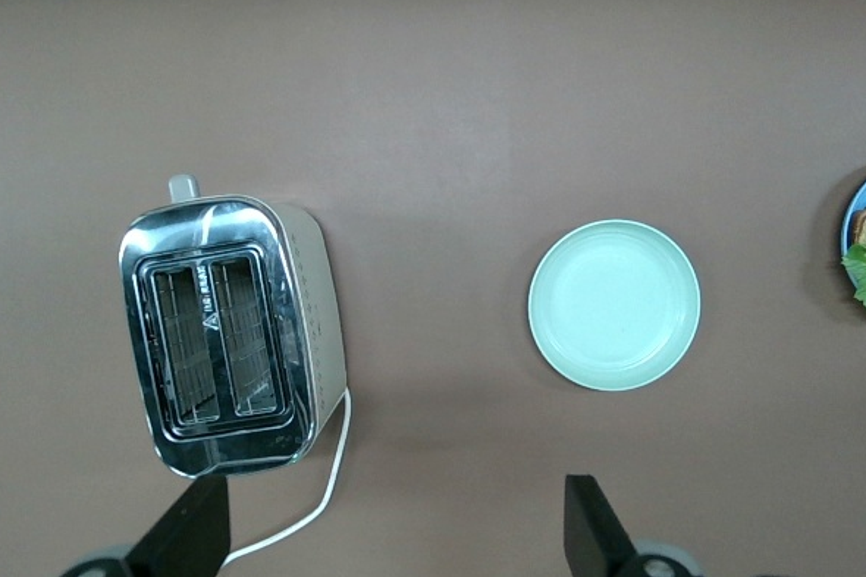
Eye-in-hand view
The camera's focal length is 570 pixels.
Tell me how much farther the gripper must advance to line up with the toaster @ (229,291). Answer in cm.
36.7

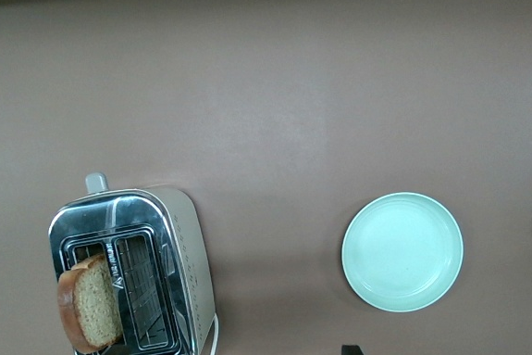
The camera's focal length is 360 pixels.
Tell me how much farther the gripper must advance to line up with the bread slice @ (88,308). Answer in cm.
23.6

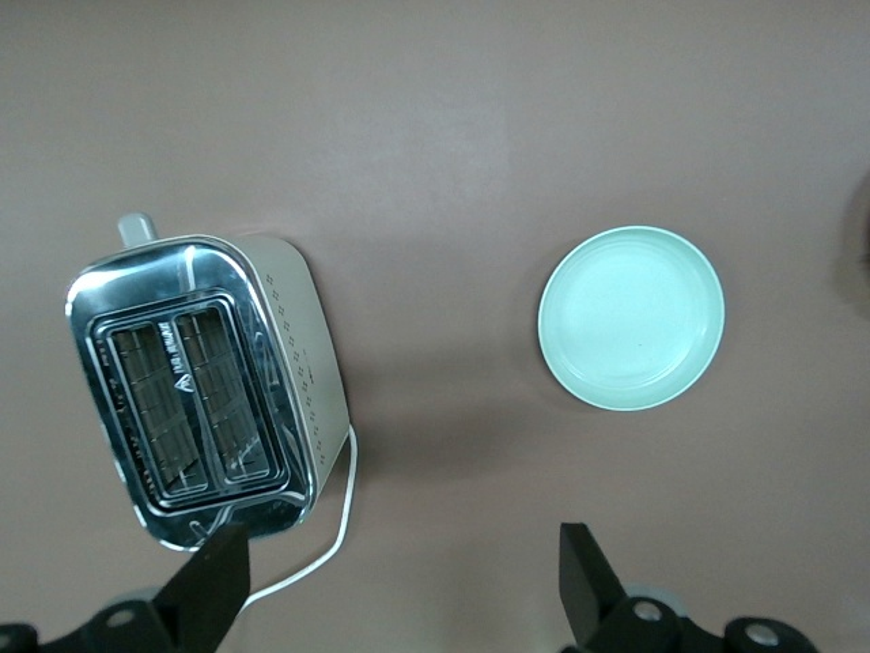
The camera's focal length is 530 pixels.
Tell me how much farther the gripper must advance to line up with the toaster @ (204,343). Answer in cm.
26.1

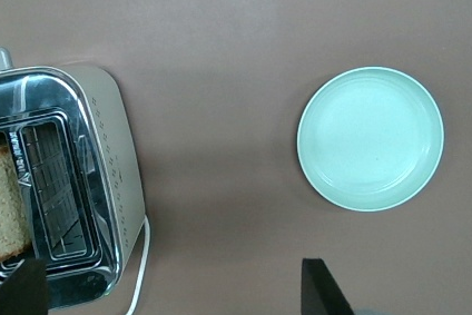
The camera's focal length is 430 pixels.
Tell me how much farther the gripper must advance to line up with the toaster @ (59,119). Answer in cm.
26.1

